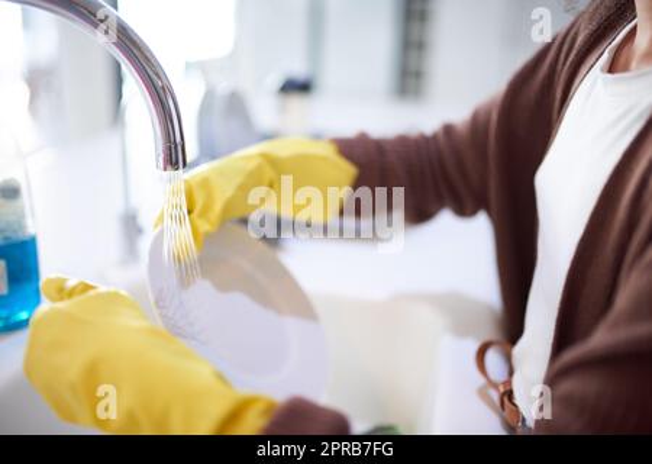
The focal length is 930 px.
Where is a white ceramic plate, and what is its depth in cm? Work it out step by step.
Position in the image: (244, 316)
Endpoints: (154, 237), (325, 387)
Apparent size = √((325 - 154)² + (387 - 237)²) = 227 px
Real size ≈ 27.1 cm
Depth = focal length × real size / apparent size = 930 × 27.1 / 227 = 111.0 cm
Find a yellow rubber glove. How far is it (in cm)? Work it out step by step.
Position in the image: (126, 370)
Endpoints: (31, 324), (260, 428)
Apparent size = √((260 - 31)² + (428 - 324)²) = 252 px
Real size ≈ 23.0 cm
Depth = focal length × real size / apparent size = 930 × 23.0 / 252 = 84.9 cm
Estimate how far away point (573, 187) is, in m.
0.913
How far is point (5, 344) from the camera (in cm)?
102.3
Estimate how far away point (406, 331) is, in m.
1.282
